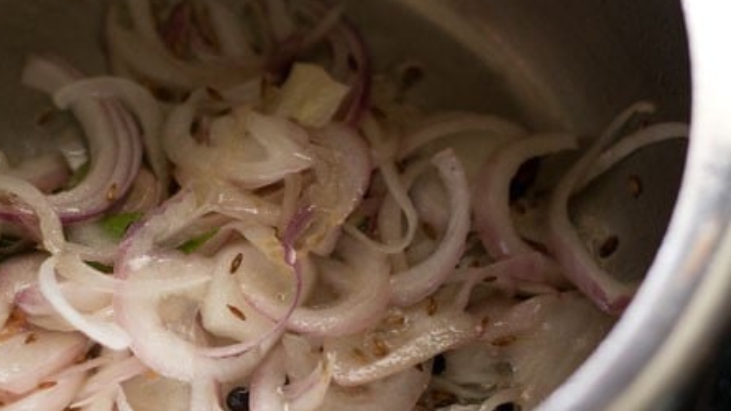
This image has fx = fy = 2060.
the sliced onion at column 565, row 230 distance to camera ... 395 mm
